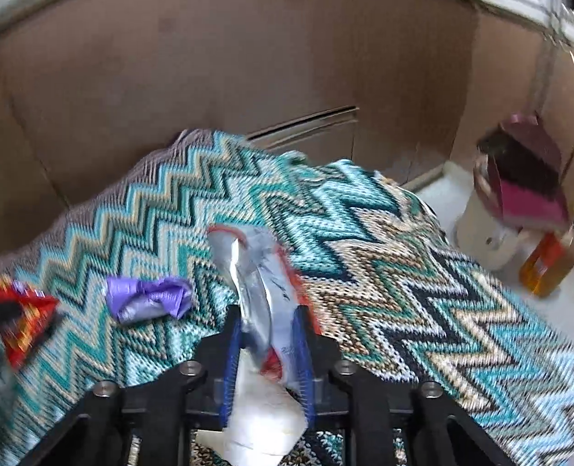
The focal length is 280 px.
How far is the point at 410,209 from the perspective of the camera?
23.4 cm

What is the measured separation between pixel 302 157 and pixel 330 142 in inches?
12.07

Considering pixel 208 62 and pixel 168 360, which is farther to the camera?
pixel 208 62

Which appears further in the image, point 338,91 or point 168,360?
point 338,91

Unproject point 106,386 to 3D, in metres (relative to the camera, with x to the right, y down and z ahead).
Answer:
(-0.051, 0.044, 0.061)

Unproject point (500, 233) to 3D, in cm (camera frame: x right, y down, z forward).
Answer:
(58.2, -0.3, 61.0)

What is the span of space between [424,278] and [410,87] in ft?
2.006

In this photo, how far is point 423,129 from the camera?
76.3 centimetres

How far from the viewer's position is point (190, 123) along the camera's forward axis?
1.260 feet

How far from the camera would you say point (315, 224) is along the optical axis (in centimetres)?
24.0

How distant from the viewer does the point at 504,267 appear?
73.3cm

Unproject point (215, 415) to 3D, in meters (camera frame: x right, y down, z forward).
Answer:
(-0.018, 0.048, 0.062)

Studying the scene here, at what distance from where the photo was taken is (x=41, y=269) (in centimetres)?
22.7

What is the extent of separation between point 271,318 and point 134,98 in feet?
1.141

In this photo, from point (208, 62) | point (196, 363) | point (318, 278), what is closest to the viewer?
point (196, 363)

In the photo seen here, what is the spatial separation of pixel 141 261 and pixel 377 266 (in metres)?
0.202

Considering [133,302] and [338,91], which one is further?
[338,91]

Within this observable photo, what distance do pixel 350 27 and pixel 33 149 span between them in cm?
55.0

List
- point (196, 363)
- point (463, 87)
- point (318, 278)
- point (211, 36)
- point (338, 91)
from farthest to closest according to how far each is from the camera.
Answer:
point (463, 87)
point (338, 91)
point (211, 36)
point (318, 278)
point (196, 363)

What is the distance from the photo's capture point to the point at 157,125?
35.6 cm

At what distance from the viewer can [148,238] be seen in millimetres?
252

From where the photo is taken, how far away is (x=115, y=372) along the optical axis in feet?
0.528

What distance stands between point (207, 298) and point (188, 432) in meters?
0.152
